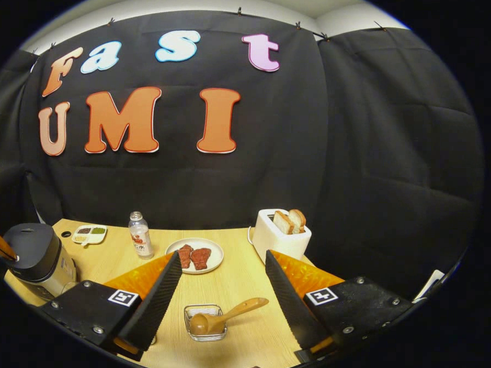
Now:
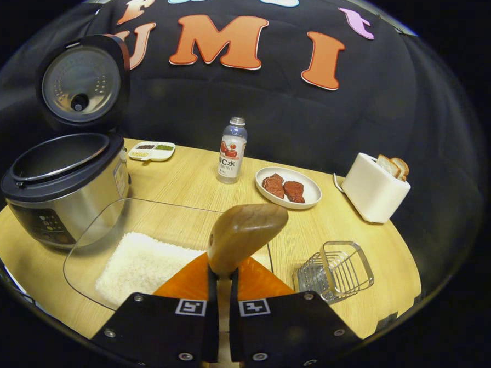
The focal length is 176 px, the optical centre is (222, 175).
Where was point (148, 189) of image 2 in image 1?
[90, 270]
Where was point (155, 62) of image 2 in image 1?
[76, 148]
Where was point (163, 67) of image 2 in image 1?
[83, 154]
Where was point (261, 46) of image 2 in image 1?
[156, 124]
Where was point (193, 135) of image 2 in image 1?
[119, 216]
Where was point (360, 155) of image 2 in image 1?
[259, 214]
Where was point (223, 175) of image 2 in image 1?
[140, 254]
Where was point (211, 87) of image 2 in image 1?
[122, 172]
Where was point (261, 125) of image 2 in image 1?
[171, 200]
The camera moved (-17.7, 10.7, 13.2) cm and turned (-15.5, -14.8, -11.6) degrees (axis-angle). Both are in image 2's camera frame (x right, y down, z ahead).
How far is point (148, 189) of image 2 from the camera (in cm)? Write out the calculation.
In image 1: (90, 270)
Lens distortion: too large to triangulate
Depth: about 41.0 cm
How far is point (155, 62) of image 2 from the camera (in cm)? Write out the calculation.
In image 1: (76, 148)
Lens distortion: too large to triangulate
Depth: about 54.1 cm
